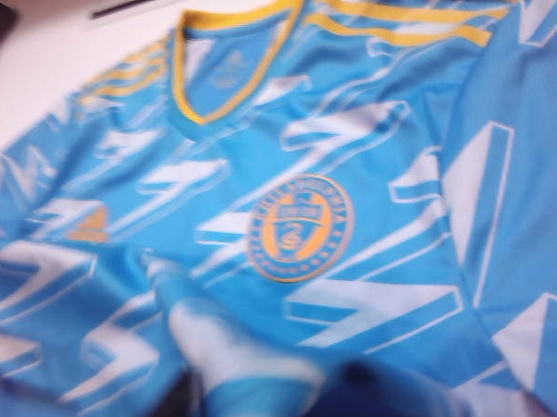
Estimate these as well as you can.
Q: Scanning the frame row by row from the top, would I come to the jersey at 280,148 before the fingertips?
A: yes
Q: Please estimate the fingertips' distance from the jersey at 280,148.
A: 9.1in
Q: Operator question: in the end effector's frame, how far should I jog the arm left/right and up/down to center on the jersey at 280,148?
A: 0.6in right; 1.3in down
